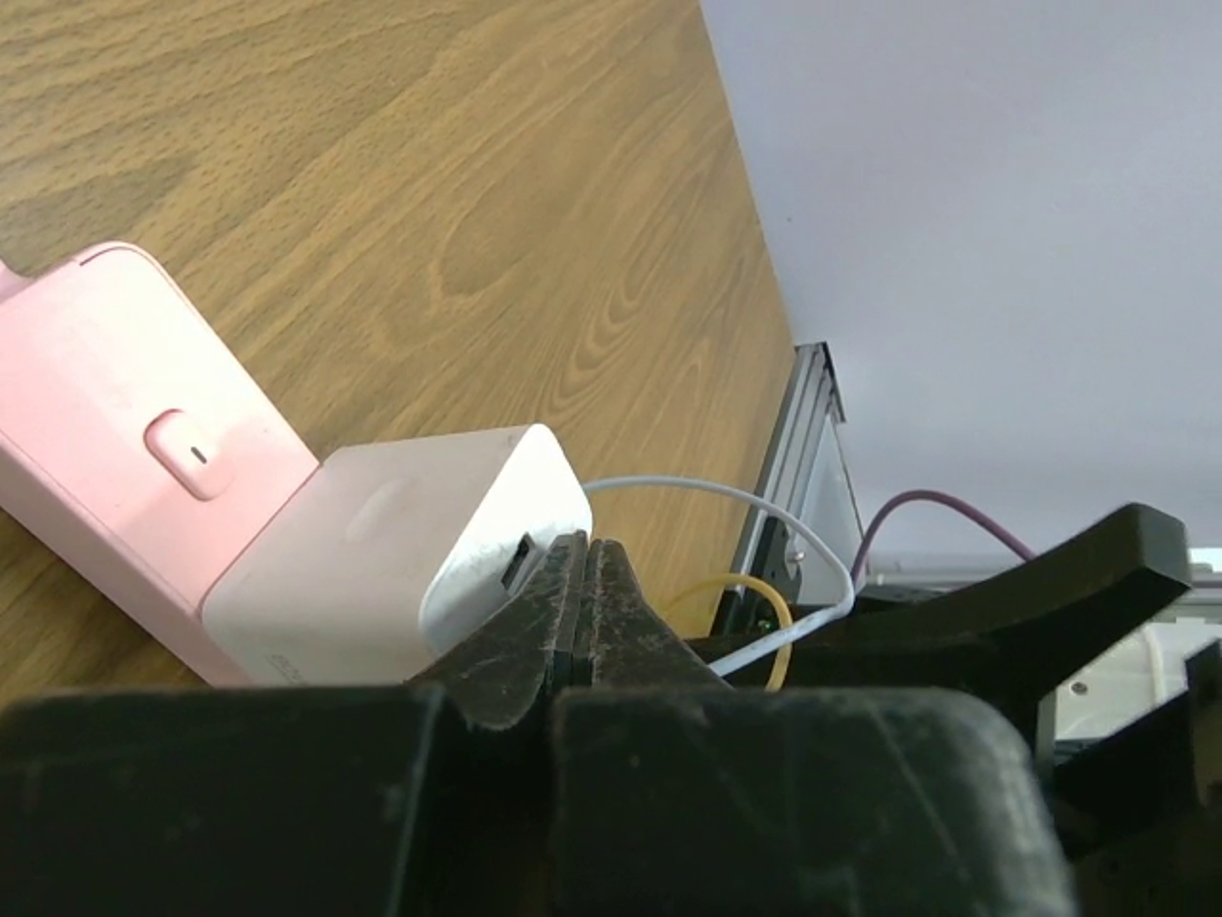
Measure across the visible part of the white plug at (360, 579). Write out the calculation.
Physical size ≈ 7.4 cm
Edges: (250, 677), (538, 424)
Size in pixels = sqrt((538 - 250)^2 + (677 - 424)^2) = 383 px
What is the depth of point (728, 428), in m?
0.485
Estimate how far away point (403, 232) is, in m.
0.237
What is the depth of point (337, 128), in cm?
21.6
